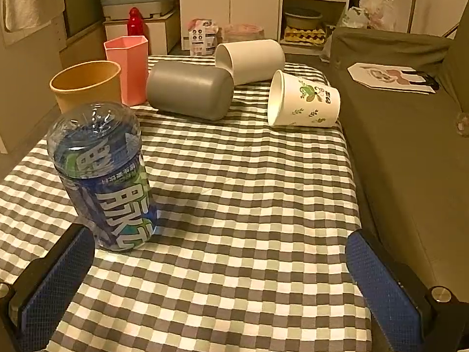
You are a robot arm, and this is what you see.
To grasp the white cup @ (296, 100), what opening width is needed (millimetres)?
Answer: approx. 57 mm
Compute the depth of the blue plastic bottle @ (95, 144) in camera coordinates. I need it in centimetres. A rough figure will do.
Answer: approx. 18 cm
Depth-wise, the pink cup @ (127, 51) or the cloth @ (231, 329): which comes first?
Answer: the cloth
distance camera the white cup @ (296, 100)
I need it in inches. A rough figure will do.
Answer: approx. 14 in
